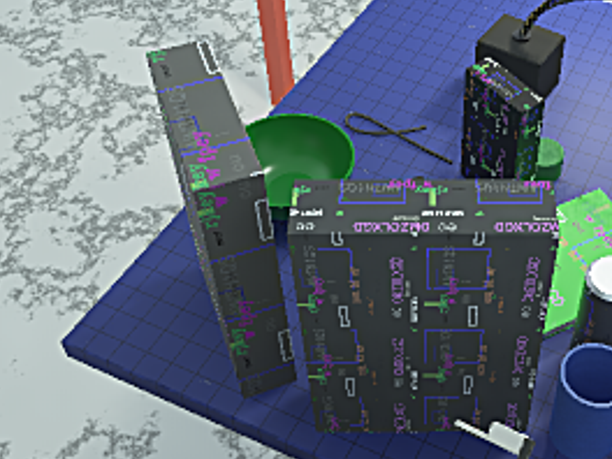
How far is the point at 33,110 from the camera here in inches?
104.18

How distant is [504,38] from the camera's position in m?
1.149

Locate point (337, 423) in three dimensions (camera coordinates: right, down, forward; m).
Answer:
(0.031, 0.180, 0.885)

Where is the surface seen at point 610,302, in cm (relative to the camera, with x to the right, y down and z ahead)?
(27.4, 6.7, 81.0)

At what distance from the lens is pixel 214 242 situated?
0.762 meters

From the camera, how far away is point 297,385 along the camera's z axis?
3.077 feet

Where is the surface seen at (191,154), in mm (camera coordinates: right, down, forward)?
(-87, -59, 742)

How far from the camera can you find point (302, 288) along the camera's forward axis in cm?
73.4

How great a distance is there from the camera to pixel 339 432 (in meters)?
0.898

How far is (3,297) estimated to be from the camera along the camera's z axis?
2221 mm

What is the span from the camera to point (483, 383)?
32.26 inches

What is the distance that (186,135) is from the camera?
756 mm
